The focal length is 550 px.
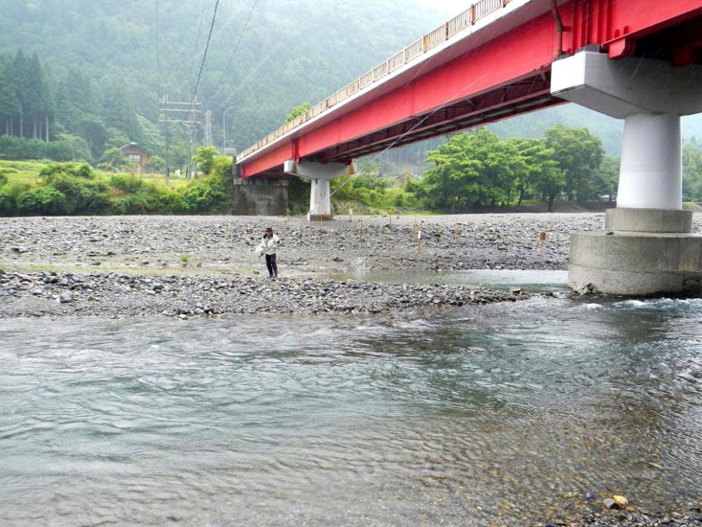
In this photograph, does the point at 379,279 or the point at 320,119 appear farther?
the point at 320,119

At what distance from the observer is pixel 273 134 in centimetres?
5259

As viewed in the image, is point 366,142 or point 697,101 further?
point 366,142

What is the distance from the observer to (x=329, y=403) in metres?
7.22

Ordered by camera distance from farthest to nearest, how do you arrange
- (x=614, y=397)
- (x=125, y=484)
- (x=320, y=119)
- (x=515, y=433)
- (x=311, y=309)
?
1. (x=320, y=119)
2. (x=311, y=309)
3. (x=614, y=397)
4. (x=515, y=433)
5. (x=125, y=484)

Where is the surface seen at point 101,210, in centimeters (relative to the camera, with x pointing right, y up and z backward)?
(-2820, 602, -6133)

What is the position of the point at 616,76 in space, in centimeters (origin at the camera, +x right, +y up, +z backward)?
(782, 552, -1624)

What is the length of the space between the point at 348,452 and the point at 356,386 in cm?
216

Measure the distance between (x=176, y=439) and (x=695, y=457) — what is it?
5549mm

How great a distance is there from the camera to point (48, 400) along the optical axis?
23.3ft

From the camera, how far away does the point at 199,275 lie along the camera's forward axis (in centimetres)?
1842

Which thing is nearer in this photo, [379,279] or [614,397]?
[614,397]

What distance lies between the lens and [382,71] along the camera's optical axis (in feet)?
90.9

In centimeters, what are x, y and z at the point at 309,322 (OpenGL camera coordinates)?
(-92, -132, -1222)

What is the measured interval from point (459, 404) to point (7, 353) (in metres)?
7.57

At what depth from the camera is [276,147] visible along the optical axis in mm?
53435

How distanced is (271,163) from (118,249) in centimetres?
3277

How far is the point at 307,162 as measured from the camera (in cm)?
4980

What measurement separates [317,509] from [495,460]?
1.99 metres

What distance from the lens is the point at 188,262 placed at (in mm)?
22795

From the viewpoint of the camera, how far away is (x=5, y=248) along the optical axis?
2333 cm

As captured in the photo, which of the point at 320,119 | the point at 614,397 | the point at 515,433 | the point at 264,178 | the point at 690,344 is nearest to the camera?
the point at 515,433

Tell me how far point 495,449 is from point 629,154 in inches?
575
